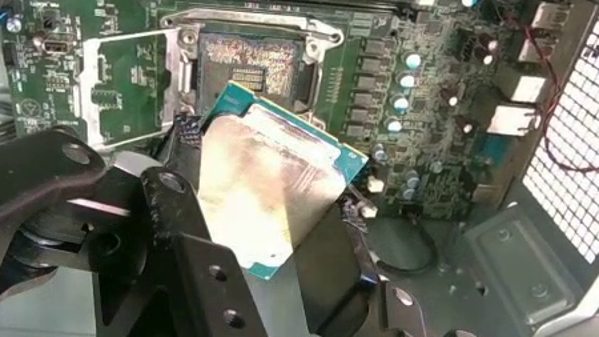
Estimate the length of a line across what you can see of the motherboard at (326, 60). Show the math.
Real size ≈ 29.8 cm
Edge pixels: (4, 60), (537, 60)
Size in the image = 537 − 4 = 533 px
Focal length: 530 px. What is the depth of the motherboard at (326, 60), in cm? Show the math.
Depth = focal length × real size / size in the image = 530 × 29.8 / 533 = 29.6 cm
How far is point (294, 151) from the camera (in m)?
0.14
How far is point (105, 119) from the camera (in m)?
0.33
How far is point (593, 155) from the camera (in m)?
0.25
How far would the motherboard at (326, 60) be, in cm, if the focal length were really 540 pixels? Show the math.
Depth = focal length × real size / size in the image = 540 × 29.8 / 533 = 30.2 cm
